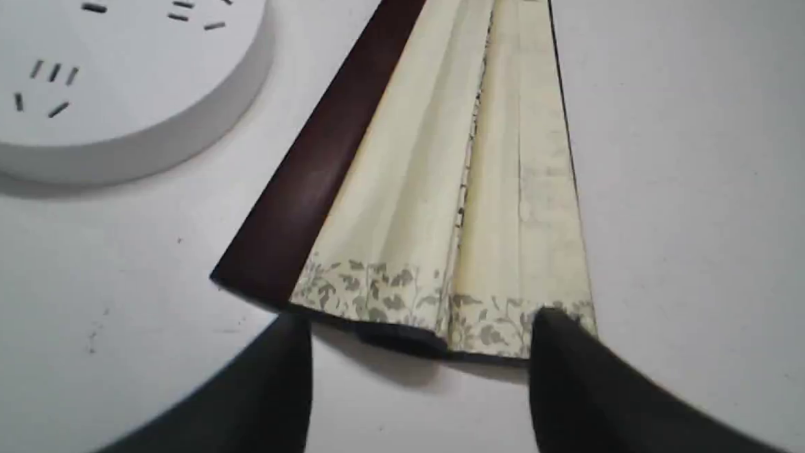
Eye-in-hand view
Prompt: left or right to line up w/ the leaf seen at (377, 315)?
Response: Left

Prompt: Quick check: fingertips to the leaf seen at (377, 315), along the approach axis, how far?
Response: 8.5 cm

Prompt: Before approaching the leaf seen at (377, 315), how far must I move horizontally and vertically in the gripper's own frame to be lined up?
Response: Left: 1.4 cm / down: 4.0 cm

